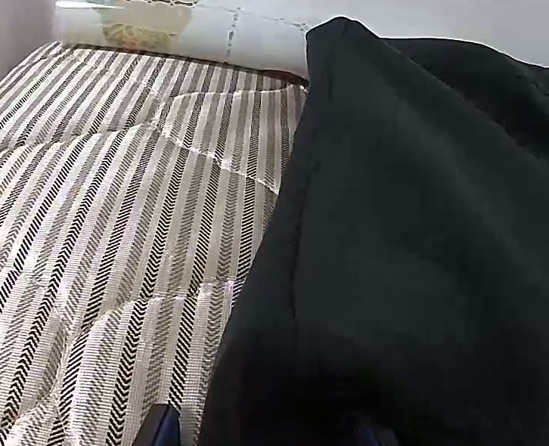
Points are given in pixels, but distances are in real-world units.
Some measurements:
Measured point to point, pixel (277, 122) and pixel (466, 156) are 3.9 in apart.
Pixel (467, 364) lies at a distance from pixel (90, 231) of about 5.2 in.
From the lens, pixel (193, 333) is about 5.3 in away.
